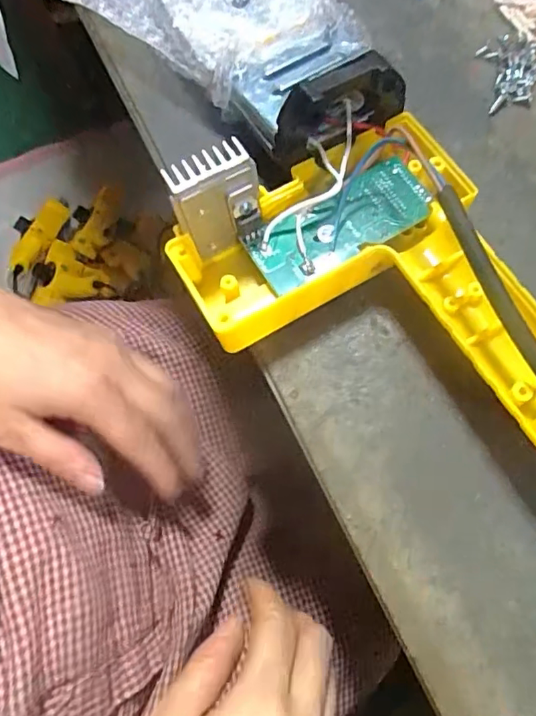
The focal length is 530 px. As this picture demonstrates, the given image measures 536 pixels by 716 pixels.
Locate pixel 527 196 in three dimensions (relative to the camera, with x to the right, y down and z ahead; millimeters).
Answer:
(120, -74, 232)

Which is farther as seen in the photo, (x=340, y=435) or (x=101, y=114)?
(x=101, y=114)

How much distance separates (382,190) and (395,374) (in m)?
0.078

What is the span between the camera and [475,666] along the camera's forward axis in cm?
16.8

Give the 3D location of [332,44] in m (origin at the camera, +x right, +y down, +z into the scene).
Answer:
(0.029, -0.135, 0.232)

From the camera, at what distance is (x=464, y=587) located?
0.178 m

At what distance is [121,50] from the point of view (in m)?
0.269

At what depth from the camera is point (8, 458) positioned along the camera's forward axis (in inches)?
11.52

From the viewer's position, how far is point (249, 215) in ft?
0.674

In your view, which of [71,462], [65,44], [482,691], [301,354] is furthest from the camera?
[65,44]

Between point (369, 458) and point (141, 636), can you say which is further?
point (141, 636)

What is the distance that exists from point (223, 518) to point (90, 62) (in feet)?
3.134

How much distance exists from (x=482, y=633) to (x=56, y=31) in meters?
1.155

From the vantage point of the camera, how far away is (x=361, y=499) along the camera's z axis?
0.628 feet

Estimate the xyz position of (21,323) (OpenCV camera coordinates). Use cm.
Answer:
(-12.1, -1.7, 28.3)

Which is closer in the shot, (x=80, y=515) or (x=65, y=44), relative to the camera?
(x=80, y=515)

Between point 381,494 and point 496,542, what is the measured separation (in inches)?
1.78

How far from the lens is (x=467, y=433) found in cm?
19.8

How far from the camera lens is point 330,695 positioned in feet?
0.764

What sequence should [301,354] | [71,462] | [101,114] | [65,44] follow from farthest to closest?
[101,114] > [65,44] > [71,462] > [301,354]

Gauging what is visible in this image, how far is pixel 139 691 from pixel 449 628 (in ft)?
0.637

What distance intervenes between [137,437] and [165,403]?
0.080 feet

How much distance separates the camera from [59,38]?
3.331ft
